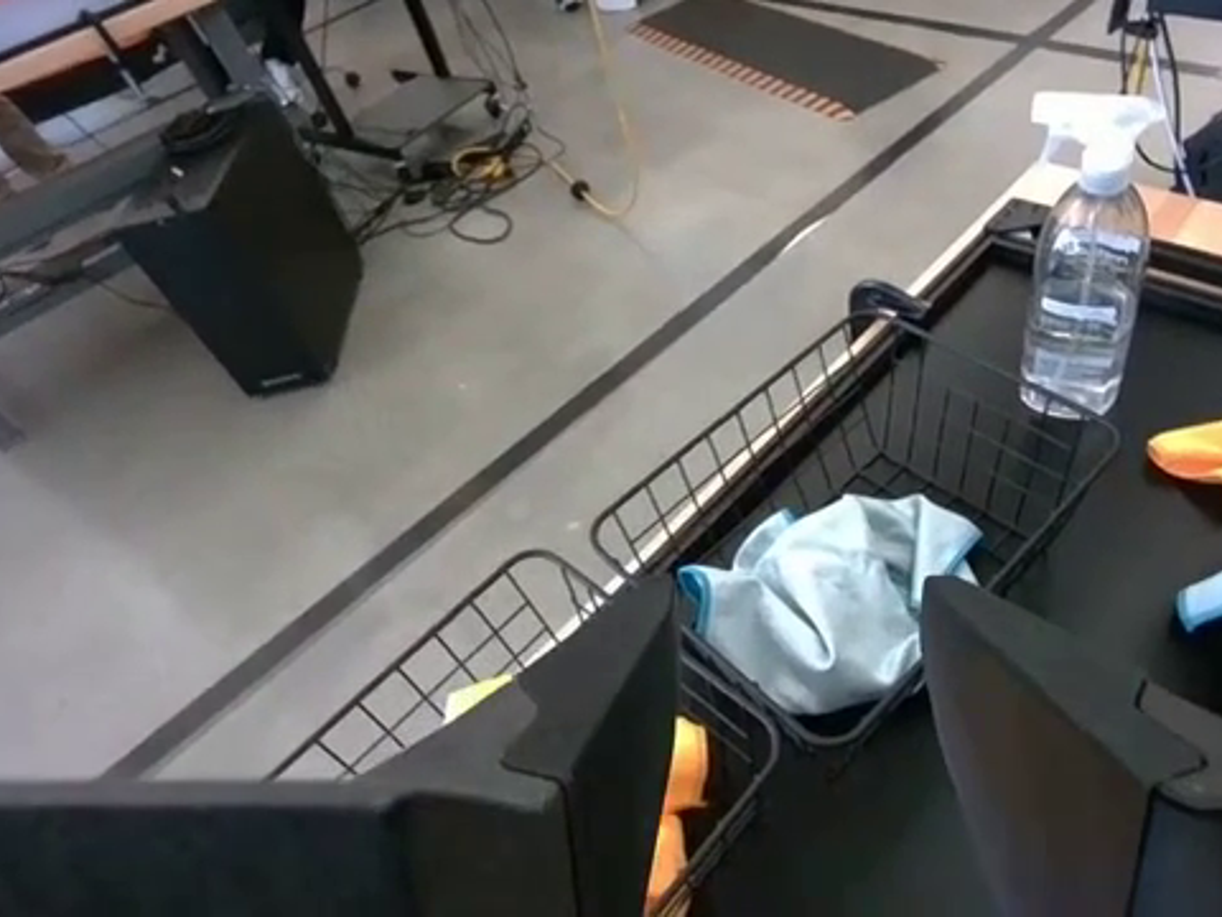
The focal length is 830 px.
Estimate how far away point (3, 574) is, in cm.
201.7
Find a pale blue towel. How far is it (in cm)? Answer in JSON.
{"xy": [808, 612], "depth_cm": 53.2}
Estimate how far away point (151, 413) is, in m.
2.348
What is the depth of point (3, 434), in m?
2.363
